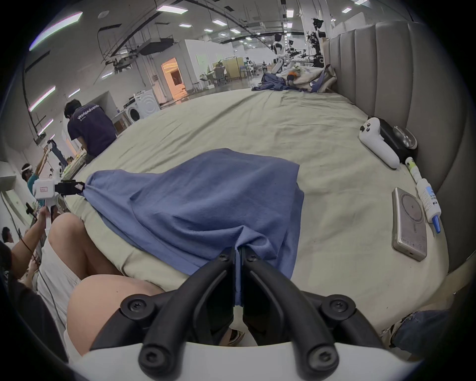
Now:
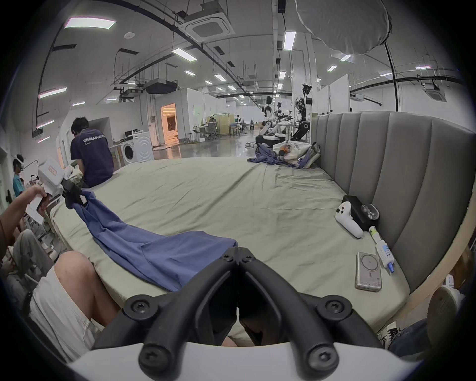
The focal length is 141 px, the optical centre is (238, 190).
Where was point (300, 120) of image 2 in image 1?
[314, 55]
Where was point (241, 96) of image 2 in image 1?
[247, 38]
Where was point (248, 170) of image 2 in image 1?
[249, 96]
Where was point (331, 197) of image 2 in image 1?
[352, 117]
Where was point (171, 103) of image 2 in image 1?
[171, 58]
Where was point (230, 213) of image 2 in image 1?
[216, 134]
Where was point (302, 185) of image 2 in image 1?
[314, 104]
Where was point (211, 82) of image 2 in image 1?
[211, 30]
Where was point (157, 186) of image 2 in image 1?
[151, 131]
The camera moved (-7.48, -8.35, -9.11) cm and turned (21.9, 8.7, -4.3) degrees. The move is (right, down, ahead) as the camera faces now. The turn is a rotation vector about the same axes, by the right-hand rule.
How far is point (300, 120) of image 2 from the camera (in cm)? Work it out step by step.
In image 1: (314, 55)
Lens distortion: too large to triangulate
Depth by eye ≈ 228.2 cm
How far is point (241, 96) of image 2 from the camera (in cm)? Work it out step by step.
In image 1: (247, 38)
Lens distortion: too large to triangulate
Depth by eye ≈ 631.1 cm
